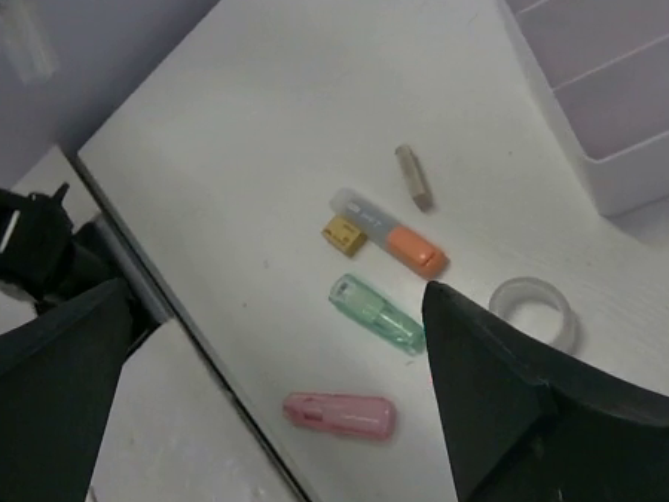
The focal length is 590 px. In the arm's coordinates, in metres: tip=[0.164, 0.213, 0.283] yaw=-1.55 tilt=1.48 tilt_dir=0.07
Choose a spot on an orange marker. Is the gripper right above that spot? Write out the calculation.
Orange marker: pixel (418, 253)
Where the gripper would land: (516, 475)
Error right in the picture ≈ -0.036 m
Error up in the picture ≈ 0.154 m
Picture right, in the arm's axes = (cos(yaw), sin(yaw)) = (cos(-1.55), sin(-1.55)) = (0.021, -1.000)
Picture up, in the arm's axes = (-sin(yaw), cos(yaw)) = (1.000, 0.021)
Move = error right × picture right + error up × picture up = -0.036 × (0.021, -1.000) + 0.154 × (1.000, 0.021) = (0.153, 0.039) m
New position = tip + move = (0.164, 0.213) + (0.153, 0.039) = (0.317, 0.252) m
Length of the move = √(0.153² + 0.039²) = 0.158 m
Lined up (within 0.02 m)? 0.158 ≥ 0.02, so no
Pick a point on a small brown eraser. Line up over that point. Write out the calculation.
Small brown eraser: pixel (341, 232)
Where the gripper would land: (516, 475)
Error right in the picture ≈ -0.098 m
Error up in the picture ≈ 0.193 m
Picture right, in the arm's axes = (cos(yaw), sin(yaw)) = (cos(-1.55), sin(-1.55)) = (0.021, -1.000)
Picture up, in the arm's axes = (-sin(yaw), cos(yaw)) = (1.000, 0.021)
Move = error right × picture right + error up × picture up = -0.098 × (0.021, -1.000) + 0.193 × (1.000, 0.021) = (0.191, 0.102) m
New position = tip + move = (0.164, 0.213) + (0.191, 0.102) = (0.355, 0.315) m
Length of the move = √(0.191² + 0.102²) = 0.217 m
Lined up before the move (within 0.02 m)? 0.217 ≥ 0.02, so no
